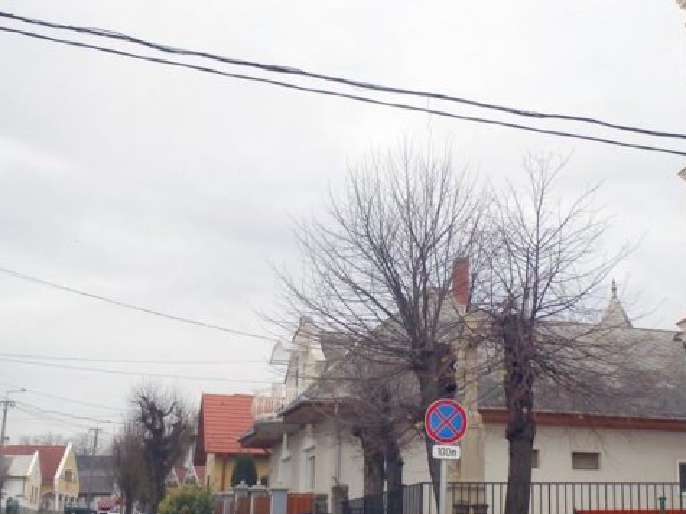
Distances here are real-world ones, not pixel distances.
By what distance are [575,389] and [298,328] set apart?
5.97m

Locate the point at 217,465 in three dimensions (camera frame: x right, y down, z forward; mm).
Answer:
(-5622, 9420, 48761)

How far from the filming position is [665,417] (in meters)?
30.4

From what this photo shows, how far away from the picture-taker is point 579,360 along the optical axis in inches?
719

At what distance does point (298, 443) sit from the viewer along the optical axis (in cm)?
3701

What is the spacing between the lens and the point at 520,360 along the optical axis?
704 inches

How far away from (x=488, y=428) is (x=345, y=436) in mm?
6264

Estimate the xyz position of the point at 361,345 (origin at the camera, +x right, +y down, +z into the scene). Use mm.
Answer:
(352, 1635, 19697)

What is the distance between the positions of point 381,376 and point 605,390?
4.11 m

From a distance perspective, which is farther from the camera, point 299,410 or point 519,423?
point 299,410

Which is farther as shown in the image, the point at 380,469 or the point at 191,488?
the point at 191,488

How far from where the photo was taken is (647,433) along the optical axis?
3031 cm

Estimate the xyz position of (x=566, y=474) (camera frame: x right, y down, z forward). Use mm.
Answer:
(6240, 6075, 29341)

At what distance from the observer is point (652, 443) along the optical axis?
30.3 m

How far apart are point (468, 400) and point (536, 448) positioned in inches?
191

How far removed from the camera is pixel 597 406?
1905 centimetres

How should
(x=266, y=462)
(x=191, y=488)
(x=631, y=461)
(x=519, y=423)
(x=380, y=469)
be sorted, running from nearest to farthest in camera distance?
1. (x=519, y=423)
2. (x=380, y=469)
3. (x=631, y=461)
4. (x=191, y=488)
5. (x=266, y=462)

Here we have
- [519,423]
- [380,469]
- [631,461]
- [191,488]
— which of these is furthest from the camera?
[191,488]

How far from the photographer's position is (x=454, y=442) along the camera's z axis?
49.4ft

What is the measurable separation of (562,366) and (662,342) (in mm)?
19390

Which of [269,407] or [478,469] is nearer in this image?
[478,469]

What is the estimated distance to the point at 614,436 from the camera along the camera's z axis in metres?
30.0

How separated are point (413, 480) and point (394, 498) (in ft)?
39.2
